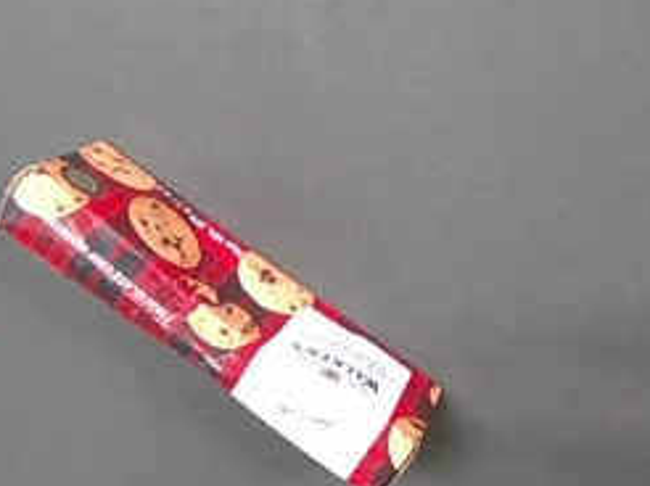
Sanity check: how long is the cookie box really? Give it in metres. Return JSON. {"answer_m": 0.241}
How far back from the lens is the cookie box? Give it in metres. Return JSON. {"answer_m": 0.489}
